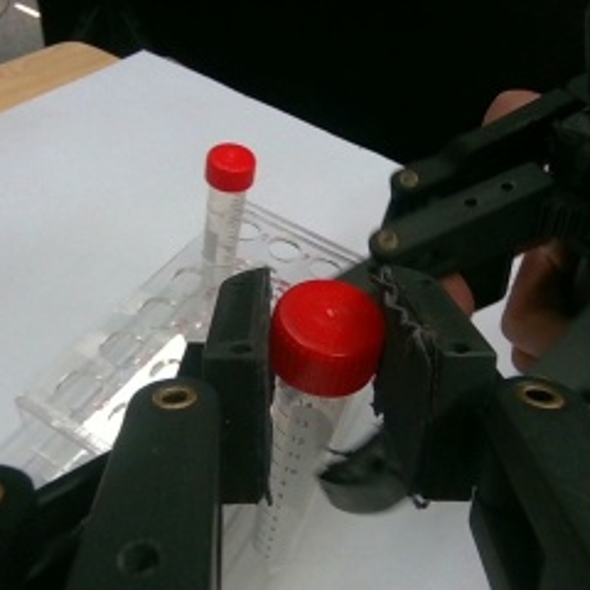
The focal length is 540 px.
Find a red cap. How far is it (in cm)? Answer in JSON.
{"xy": [229, 158], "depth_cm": 22.0}
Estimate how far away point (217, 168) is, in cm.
21.8
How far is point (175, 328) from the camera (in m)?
0.228
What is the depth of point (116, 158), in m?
0.418
